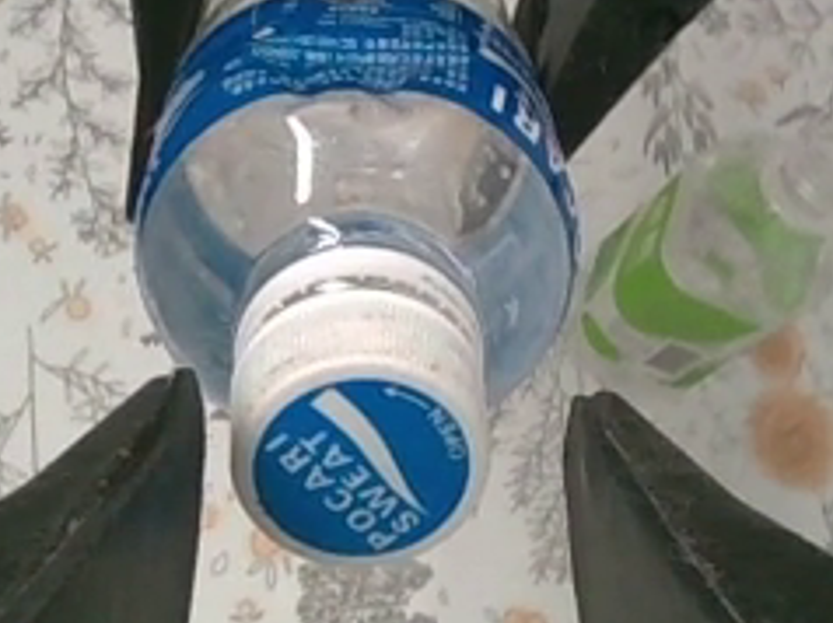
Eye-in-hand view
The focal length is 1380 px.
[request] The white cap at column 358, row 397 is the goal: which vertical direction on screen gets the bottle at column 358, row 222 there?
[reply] down
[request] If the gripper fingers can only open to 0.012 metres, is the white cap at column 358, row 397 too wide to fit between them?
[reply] Yes.
